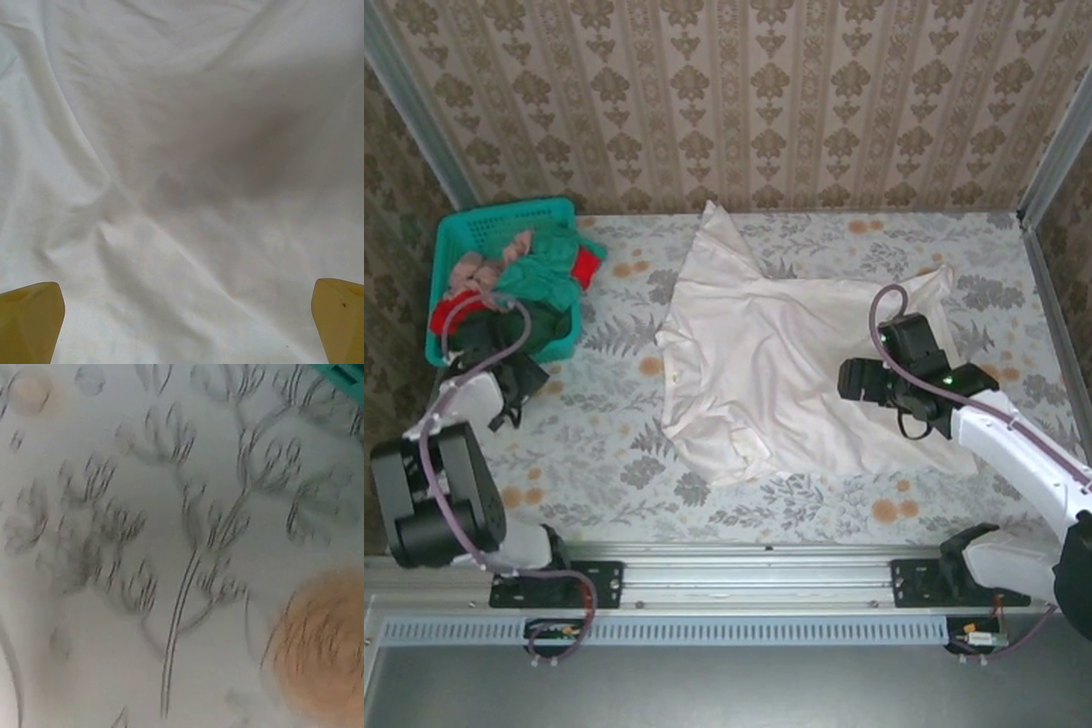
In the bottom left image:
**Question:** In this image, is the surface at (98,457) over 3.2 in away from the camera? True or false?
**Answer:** True

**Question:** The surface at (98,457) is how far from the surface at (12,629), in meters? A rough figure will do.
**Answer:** That's roughly 0.04 m.

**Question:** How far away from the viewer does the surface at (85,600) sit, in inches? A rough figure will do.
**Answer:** 5 in, roughly.

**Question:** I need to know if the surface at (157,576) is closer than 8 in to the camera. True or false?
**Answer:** True

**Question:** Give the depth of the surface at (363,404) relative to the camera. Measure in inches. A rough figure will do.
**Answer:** Roughly 5 in.

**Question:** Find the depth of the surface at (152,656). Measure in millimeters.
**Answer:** The camera is 130 mm from the surface at (152,656).

